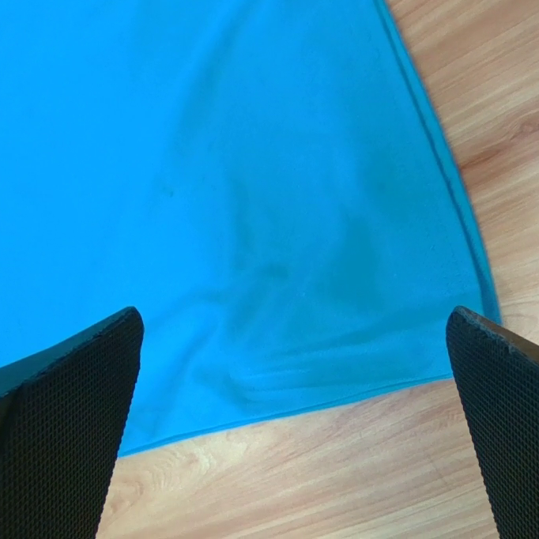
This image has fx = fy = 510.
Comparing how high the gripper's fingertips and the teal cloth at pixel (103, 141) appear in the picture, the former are lower.
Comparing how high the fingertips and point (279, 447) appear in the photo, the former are higher.
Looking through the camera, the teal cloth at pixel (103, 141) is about 31 centimeters away.
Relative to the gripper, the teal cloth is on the left.
